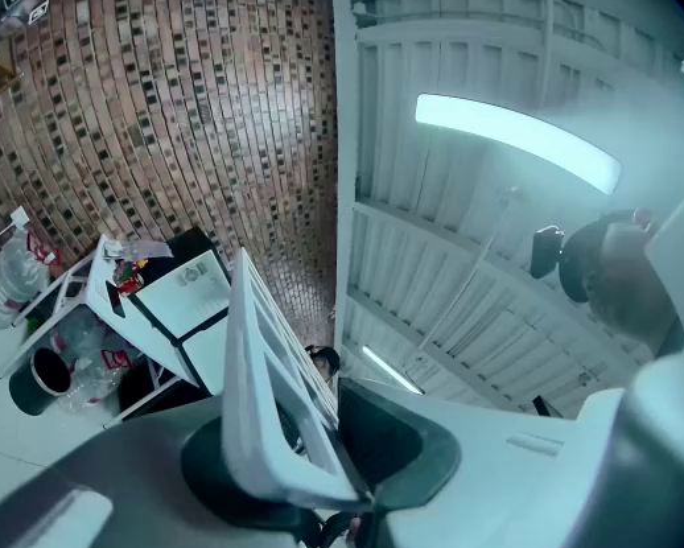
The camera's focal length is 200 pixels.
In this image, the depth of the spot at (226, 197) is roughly 1067 millimetres.
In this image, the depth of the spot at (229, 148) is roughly 927 millimetres.
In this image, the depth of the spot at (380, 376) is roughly 3663 millimetres.
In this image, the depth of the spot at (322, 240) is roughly 2015 millimetres.
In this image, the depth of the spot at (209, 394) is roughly 759 millimetres.
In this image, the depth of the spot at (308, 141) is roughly 1304 millimetres.
